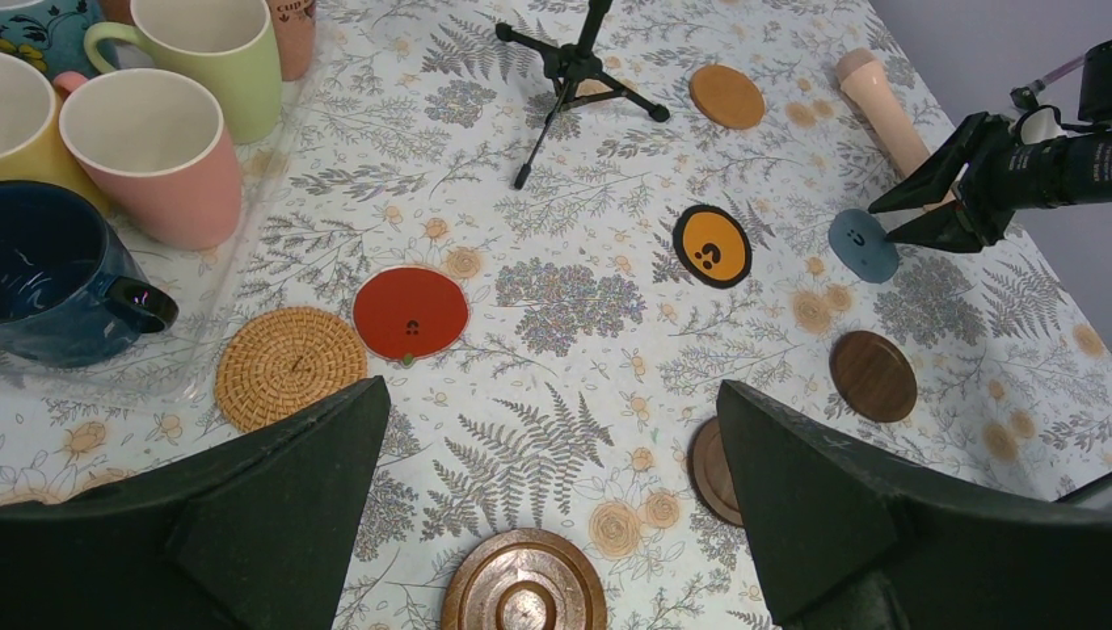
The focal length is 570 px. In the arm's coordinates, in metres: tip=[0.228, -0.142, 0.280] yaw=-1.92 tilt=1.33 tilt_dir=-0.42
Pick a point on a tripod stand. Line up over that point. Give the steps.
Tripod stand: pixel (573, 66)
Going straight down, the gripper lands at: (452, 514)
Error right in the image ≈ 0.070 m
Error up in the image ≈ 0.370 m
Image right, in the arm's axes = (cos(yaw), sin(yaw)) = (cos(-1.92), sin(-1.92)) = (-0.342, -0.940)
Image up, in the arm's axes = (-sin(yaw), cos(yaw)) = (0.940, -0.342)
Move = error right · image right + error up · image up = 0.070 · (-0.342, -0.940) + 0.370 · (0.940, -0.342) = (0.324, -0.192) m
New position = tip + move = (0.228, -0.142) + (0.324, -0.192) = (0.552, -0.334) m
Length of the move = √(0.324² + (-0.192)²) = 0.377 m
Lined up to begin with (within 0.02 m)? 0.377 ≥ 0.02, so no
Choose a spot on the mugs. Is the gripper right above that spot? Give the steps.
Mugs: pixel (156, 145)
Going straight down, the gripper lands at: (452, 514)
Error right in the image ≈ -0.225 m
Error up in the image ≈ 0.227 m
Image right, in the arm's axes = (cos(yaw), sin(yaw)) = (cos(-1.92), sin(-1.92)) = (-0.342, -0.940)
Image up, in the arm's axes = (-sin(yaw), cos(yaw)) = (0.940, -0.342)
Move = error right · image right + error up · image up = -0.225 · (-0.342, -0.940) + 0.227 · (0.940, -0.342) = (0.290, 0.134) m
New position = tip + move = (0.228, -0.142) + (0.290, 0.134) = (0.518, -0.008) m
Length of the move = √(0.290² + 0.134²) = 0.319 m
Lined up (within 0.02 m)? 0.319 ≥ 0.02, so no
